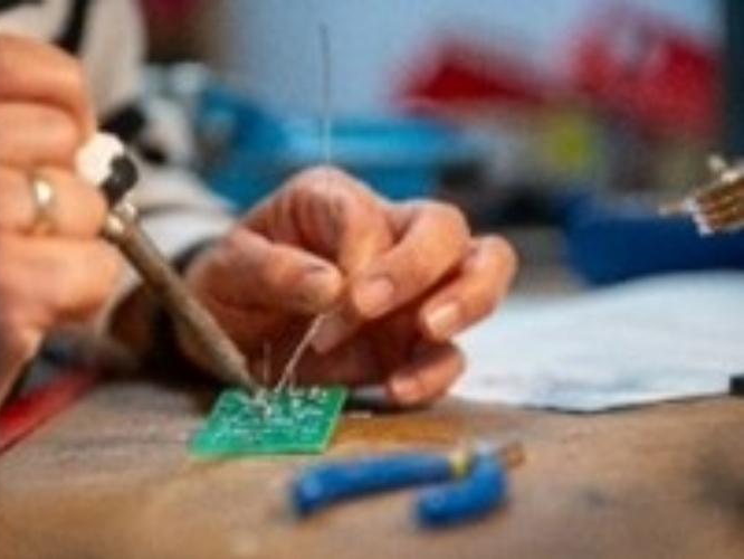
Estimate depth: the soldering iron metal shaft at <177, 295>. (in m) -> about 0.983 m
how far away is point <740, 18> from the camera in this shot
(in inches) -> about 57.3 in
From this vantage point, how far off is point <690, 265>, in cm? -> about 117.5 cm
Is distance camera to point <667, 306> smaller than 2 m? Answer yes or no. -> yes
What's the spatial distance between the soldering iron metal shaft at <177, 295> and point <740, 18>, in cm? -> about 55.4 cm
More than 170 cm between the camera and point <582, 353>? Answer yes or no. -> no
